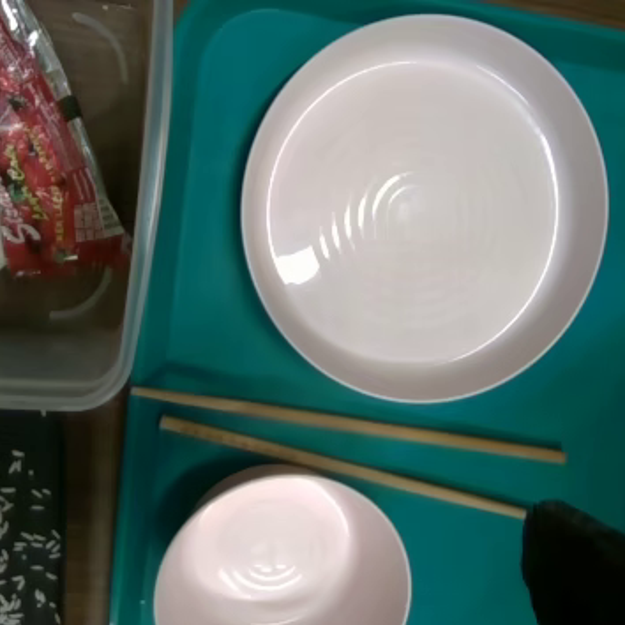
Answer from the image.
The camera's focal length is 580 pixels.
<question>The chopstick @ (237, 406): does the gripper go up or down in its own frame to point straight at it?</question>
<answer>You'd move down.</answer>
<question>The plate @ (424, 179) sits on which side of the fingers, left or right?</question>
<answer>Right.</answer>
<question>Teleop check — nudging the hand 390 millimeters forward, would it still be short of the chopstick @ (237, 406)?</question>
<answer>Nope.</answer>
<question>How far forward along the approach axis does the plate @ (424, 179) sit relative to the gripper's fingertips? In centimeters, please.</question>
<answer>22.7 centimeters ahead.</answer>
